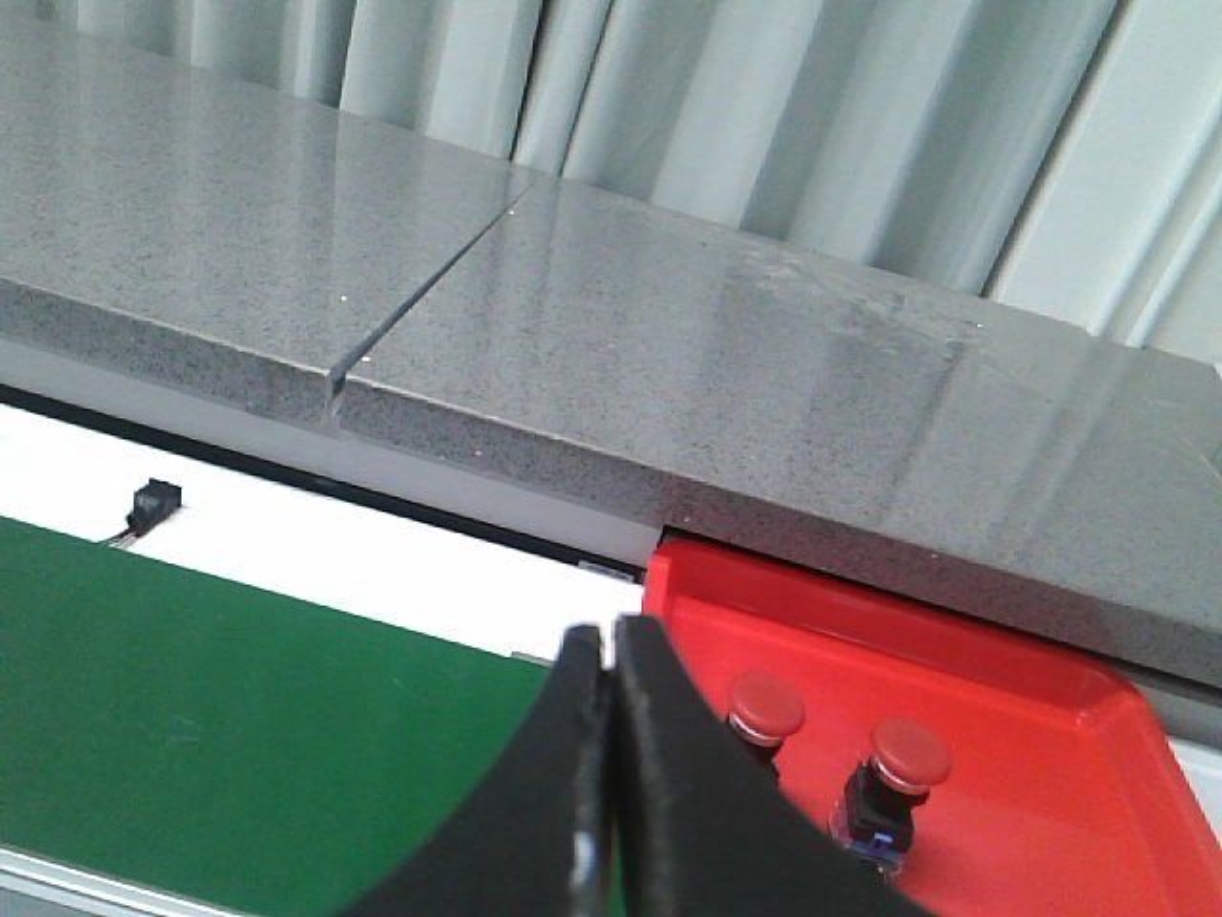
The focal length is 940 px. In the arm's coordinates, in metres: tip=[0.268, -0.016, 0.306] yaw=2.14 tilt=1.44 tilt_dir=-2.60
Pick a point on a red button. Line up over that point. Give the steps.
Red button: pixel (766, 705)
Where the gripper would land: below the picture
Offset right in the picture: about 0.116 m
Offset up in the picture: about 0.238 m
Picture right, in the arm's axes = (cos(yaw), sin(yaw)) = (cos(2.14), sin(2.14)) = (-0.539, 0.842)
Picture up, in the arm's axes = (-sin(yaw), cos(yaw)) = (-0.842, -0.539)
Move = offset right * picture right + offset up * picture up = 0.116 * (-0.539, 0.842) + 0.238 * (-0.842, -0.539) = (-0.263, -0.031) m
Goal = tip + move = (0.268, -0.016) + (-0.263, -0.031) = (0.005, -0.047) m
Distance to move = sqrt((-0.263)^2 + (-0.031)^2) = 0.265 m
Lined up before the move (within 0.02 m)? 0.265 >= 0.02, so no
